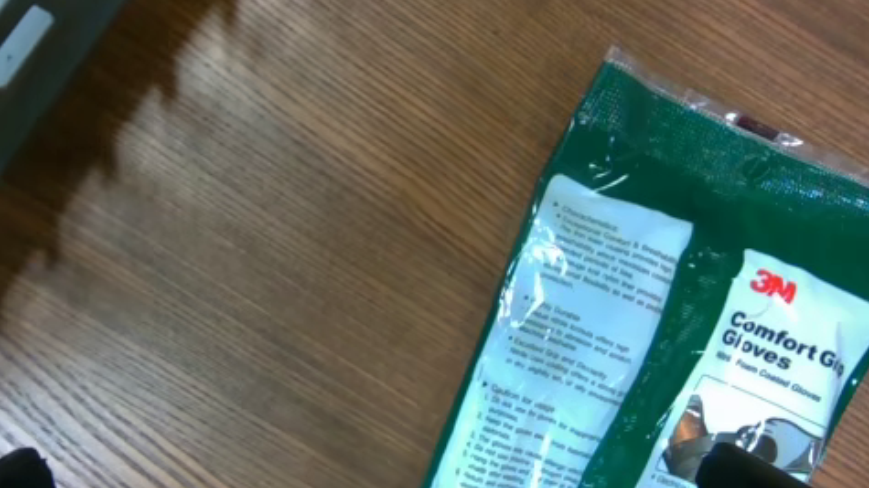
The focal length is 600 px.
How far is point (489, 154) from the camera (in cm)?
21.8
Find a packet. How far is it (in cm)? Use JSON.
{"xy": [714, 258], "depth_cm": 20.8}
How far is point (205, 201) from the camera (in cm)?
21.9
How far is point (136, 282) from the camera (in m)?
0.22
